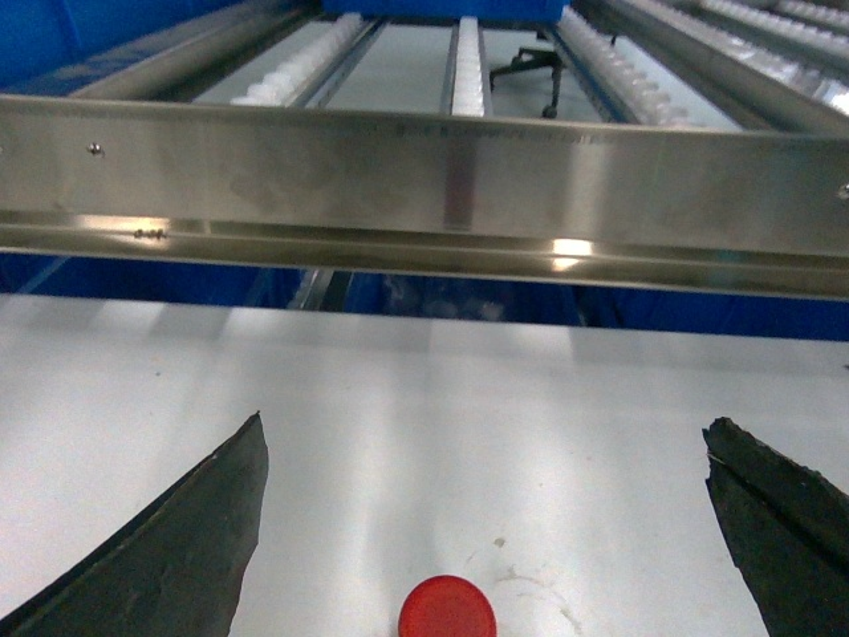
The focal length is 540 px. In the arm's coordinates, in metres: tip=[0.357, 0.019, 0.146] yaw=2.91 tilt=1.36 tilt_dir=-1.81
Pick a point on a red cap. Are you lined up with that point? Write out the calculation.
Red cap: pixel (447, 611)
Spot straight below the gripper: below the image
Offset right in the image ≈ -0.002 m
Offset up in the image ≈ 0.019 m
Image right, in the arm's axes = (cos(yaw), sin(yaw)) = (cos(2.91), sin(2.91)) = (-0.973, 0.230)
Image up, in the arm's axes = (-sin(yaw), cos(yaw)) = (-0.230, -0.973)
Move = offset right × image right + offset up × image up = -0.002 × (-0.973, 0.230) + 0.019 × (-0.230, -0.973) = (-0.002, -0.019) m
Goal = tip + move = (0.357, 0.019) + (-0.002, -0.019) = (0.355, 0.000) m
Distance to move = √((-0.002)² + (-0.019)²) = 0.019 m
Lined up (within 0.02 m)? 0.019 < 0.02, so yes
